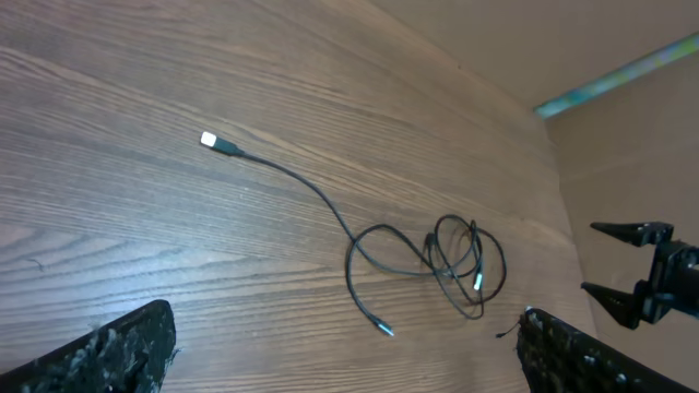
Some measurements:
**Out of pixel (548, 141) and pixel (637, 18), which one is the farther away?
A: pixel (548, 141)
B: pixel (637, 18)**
A

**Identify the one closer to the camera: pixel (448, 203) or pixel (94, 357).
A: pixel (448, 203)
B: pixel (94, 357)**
B

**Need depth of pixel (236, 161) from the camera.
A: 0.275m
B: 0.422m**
B

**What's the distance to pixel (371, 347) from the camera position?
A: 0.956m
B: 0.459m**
B

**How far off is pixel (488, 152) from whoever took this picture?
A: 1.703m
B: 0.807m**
B

